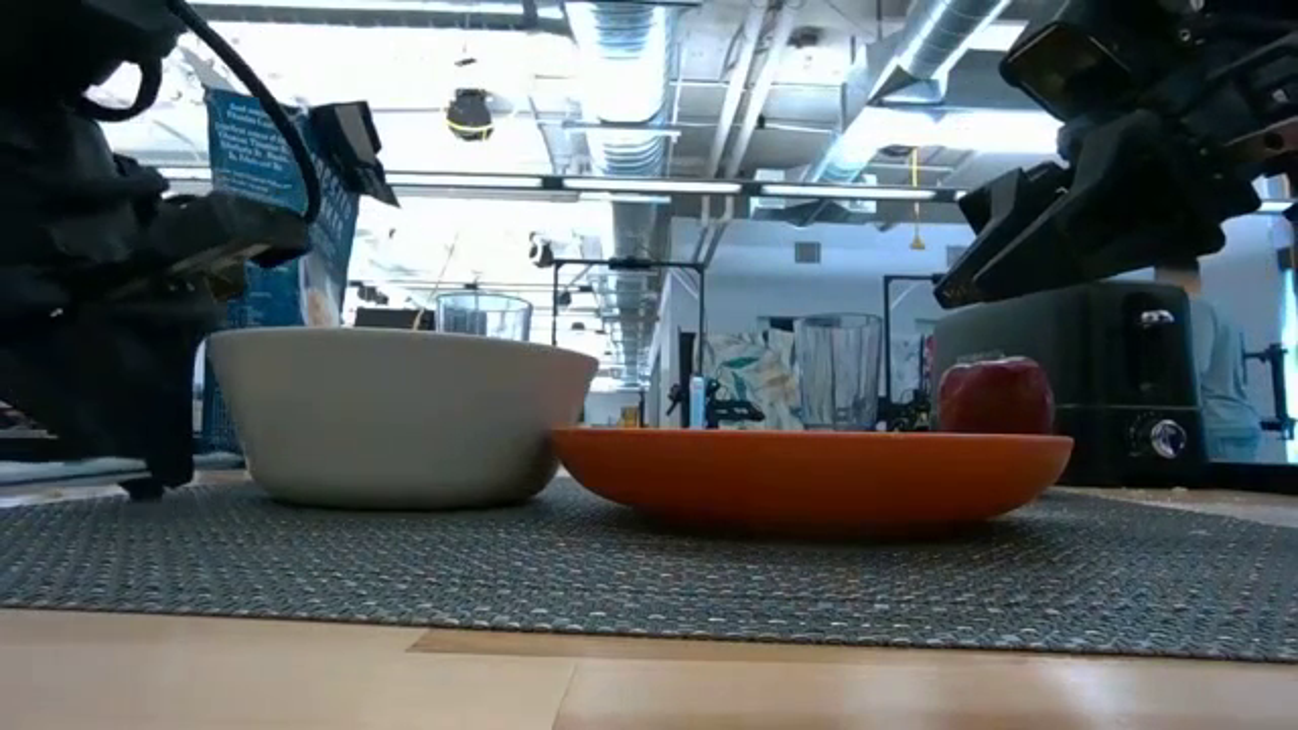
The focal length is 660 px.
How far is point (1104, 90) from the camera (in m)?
0.278
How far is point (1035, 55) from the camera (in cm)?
28.6
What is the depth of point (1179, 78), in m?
0.255
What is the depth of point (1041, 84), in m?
0.297
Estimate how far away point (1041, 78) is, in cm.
29.4
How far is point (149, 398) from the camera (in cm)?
27.2
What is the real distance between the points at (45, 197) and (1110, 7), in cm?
41.5
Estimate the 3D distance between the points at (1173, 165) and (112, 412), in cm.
40.7
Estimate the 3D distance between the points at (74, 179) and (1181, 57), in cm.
43.7
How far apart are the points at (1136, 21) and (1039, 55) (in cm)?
3.8
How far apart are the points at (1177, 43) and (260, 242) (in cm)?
35.9
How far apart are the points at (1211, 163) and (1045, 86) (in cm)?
8.8
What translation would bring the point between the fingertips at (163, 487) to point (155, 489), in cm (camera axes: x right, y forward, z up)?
-0.4, 0.0, -0.1
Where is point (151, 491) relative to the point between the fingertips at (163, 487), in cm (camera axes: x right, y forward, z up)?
-0.4, -0.2, -0.1
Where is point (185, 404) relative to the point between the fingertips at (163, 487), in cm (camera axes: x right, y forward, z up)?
0.6, 0.5, 3.6
